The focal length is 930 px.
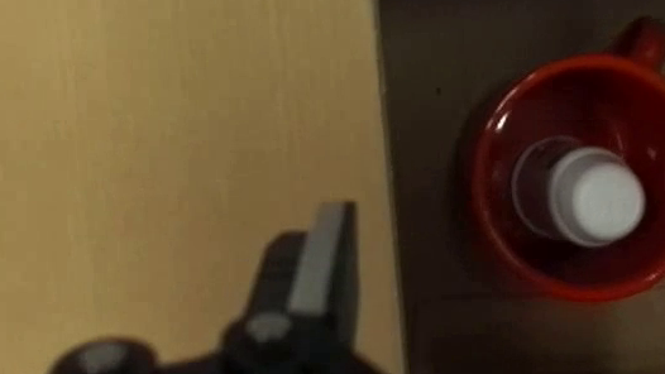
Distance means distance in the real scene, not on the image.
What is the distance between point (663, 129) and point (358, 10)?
0.514 feet

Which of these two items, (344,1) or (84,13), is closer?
(344,1)

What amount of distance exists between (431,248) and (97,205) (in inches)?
7.02

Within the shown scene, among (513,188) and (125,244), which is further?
(513,188)

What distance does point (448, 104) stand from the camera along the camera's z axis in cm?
41.6

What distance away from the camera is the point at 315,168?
0.26 metres

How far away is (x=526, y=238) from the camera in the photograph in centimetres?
37.6

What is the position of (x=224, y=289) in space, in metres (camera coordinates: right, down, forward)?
(-0.031, 0.030, 0.276)

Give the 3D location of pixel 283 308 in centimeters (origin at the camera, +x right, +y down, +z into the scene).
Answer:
(-0.6, 1.6, 12.8)

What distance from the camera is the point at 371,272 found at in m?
0.26

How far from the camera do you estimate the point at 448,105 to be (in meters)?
0.42

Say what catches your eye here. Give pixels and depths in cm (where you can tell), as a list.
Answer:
- handle [644,41]
- red cup [602,99]: 37.0 cm

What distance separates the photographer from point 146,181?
281 millimetres

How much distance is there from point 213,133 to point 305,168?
3.0 cm

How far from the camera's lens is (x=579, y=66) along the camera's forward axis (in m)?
0.33

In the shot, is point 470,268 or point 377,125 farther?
point 470,268

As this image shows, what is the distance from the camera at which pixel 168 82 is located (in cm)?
27.5

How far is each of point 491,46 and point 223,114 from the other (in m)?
0.18
